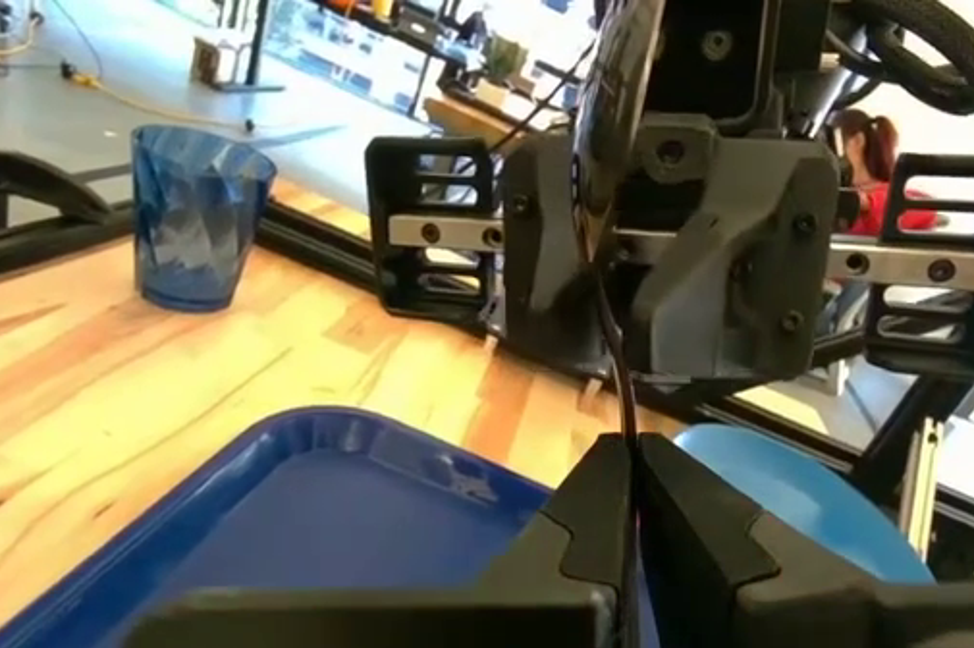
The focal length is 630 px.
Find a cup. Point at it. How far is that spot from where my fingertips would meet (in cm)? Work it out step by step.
Where the fingertips would meet: at (631, 464), depth ≈ 11.0 cm
Cup: at (205, 176), depth ≈ 40.9 cm
Forward = object depth - fingertip depth = 40.9 - 11.0 = 29.9 cm
Right of the fingertips ≈ -25.3 cm
Down from the fingertips ≈ -13.7 cm
Total distance = √(forward² + right² + down²) = √(29.9² + (-25.3)² + (-13.7)²) = 41.5 cm
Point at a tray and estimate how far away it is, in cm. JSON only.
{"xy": [338, 502], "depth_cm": 35.8}
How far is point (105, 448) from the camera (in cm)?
32.7
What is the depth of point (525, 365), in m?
0.599
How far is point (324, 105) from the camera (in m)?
4.086
